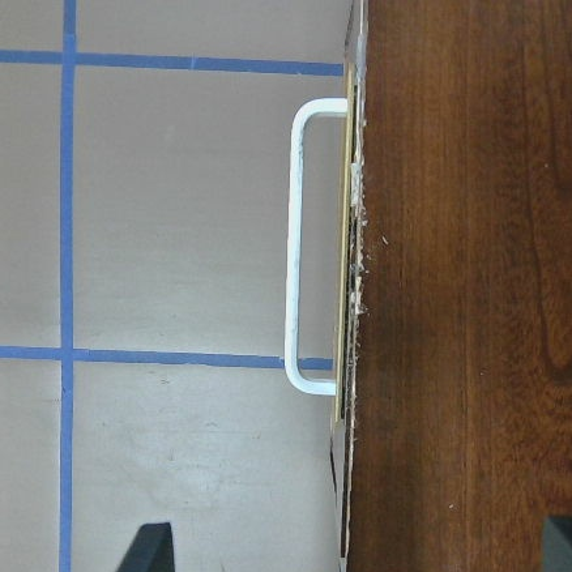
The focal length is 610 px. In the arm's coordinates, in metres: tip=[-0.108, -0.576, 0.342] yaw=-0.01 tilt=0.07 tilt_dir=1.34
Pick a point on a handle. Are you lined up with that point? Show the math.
Handle: pixel (324, 107)
Going straight down, the gripper lands at: (318, 367)
Gap right in the image ≈ 0.001 m
Gap up in the image ≈ 0.166 m
Image right, in the arm's axes = (cos(yaw), sin(yaw)) = (cos(-0.01), sin(-0.01)) = (1.000, -0.010)
Image up, in the arm's axes = (-sin(yaw), cos(yaw)) = (0.010, 1.000)
Move = gap right × image right + gap up × image up = 0.001 × (1.000, -0.010) + 0.166 × (0.010, 1.000) = (0.003, 0.166) m
Goal = tip + move = (-0.108, -0.576) + (0.003, 0.166) = (-0.105, -0.410) m
Distance to move = √(0.003² + 0.166²) = 0.166 m
Lined up (within 0.02 m)? 0.166 ≥ 0.02, so no
